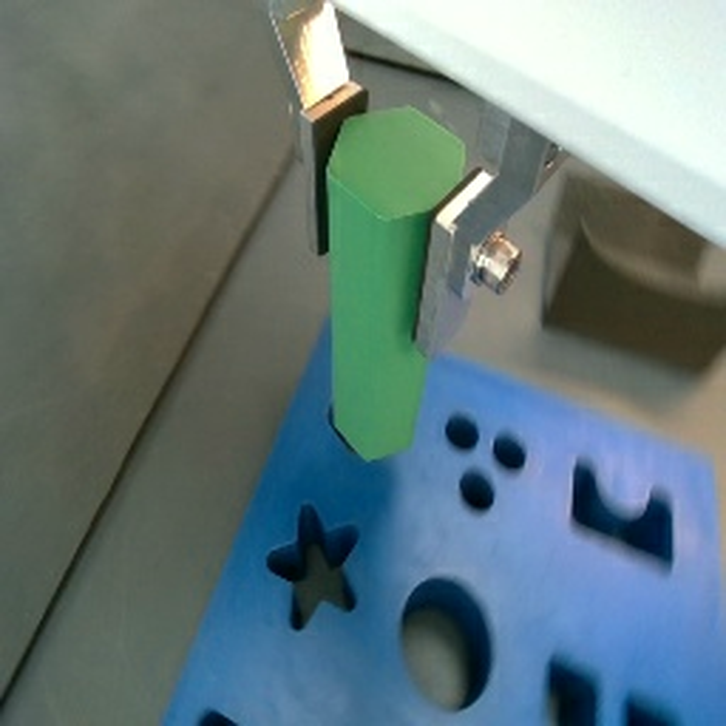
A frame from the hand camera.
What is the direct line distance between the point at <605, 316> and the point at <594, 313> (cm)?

0.8 cm

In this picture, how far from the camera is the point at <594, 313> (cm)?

32.1 cm

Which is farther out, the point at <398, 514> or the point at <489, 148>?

The point at <398, 514>

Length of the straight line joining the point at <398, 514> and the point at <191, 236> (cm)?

22.4 cm

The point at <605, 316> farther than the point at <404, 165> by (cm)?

19.2 cm

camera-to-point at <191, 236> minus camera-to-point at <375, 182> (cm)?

21.3 cm

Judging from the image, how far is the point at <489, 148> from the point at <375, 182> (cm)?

3.4 cm

